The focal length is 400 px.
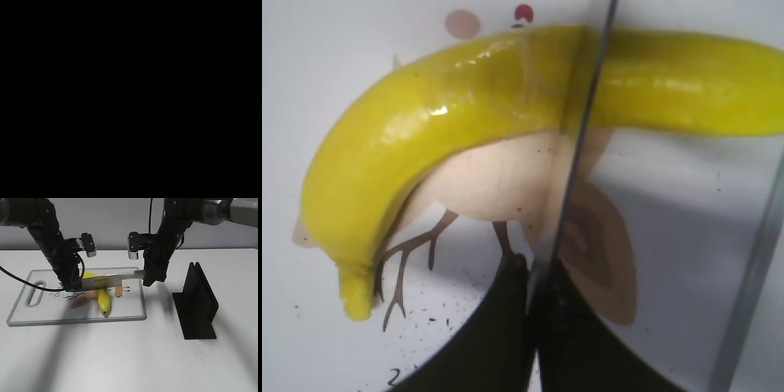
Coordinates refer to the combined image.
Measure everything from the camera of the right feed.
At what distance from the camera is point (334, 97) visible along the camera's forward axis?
0.134 metres

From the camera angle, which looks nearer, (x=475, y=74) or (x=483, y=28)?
(x=475, y=74)

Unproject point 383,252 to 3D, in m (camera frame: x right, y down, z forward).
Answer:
(-0.050, 0.024, 0.142)

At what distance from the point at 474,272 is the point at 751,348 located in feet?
0.355

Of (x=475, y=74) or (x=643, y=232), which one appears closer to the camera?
(x=475, y=74)

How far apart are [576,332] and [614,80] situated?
64 mm

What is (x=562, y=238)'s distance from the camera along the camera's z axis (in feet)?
0.461

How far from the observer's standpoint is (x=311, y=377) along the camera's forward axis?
152 millimetres

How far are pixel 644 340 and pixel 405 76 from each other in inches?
4.78

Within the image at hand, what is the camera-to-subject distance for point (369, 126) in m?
0.106

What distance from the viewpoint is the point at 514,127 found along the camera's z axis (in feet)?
0.365

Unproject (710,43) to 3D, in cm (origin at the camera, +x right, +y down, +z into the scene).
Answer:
(4.9, -3.7, 10.6)

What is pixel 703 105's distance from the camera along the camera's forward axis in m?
0.106

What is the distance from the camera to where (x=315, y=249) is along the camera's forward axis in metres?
0.142

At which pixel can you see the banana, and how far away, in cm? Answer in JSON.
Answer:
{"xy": [426, 123], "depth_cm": 10.6}

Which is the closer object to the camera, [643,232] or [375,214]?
[375,214]

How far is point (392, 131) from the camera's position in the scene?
106mm

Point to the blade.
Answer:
(573, 162)

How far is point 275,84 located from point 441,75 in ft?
0.220
